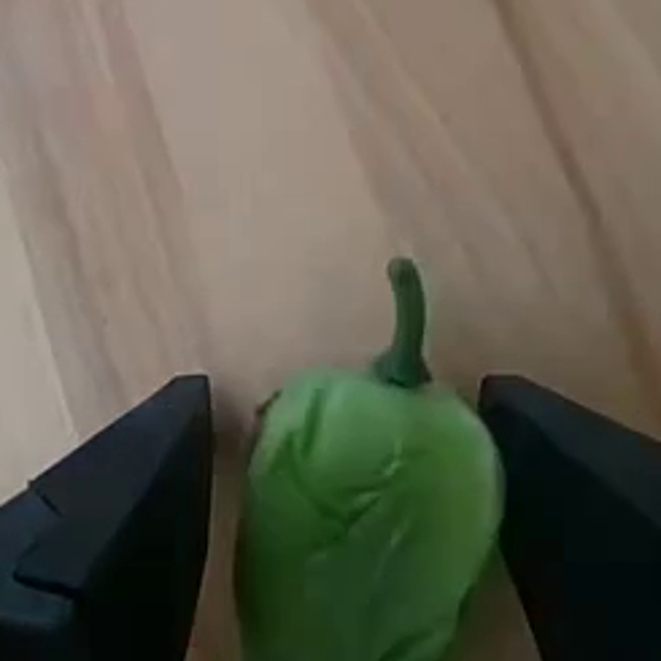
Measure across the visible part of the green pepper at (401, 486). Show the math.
Physical size ≈ 2.5 cm
Edge pixels: (250, 468), (499, 499)
Size in the image = sqrt((499 - 250)^2 + (499 - 468)^2) = 251 px
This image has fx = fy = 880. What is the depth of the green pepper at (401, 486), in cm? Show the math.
Depth = focal length * physical size / size in the image = 880 * 2.5 / 251 = 8.8 cm
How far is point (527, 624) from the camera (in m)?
0.102
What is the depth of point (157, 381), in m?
0.111
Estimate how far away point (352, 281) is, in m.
0.112
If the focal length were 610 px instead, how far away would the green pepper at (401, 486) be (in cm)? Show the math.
Depth = focal length * physical size / size in the image = 610 * 2.5 / 251 = 6.1 cm
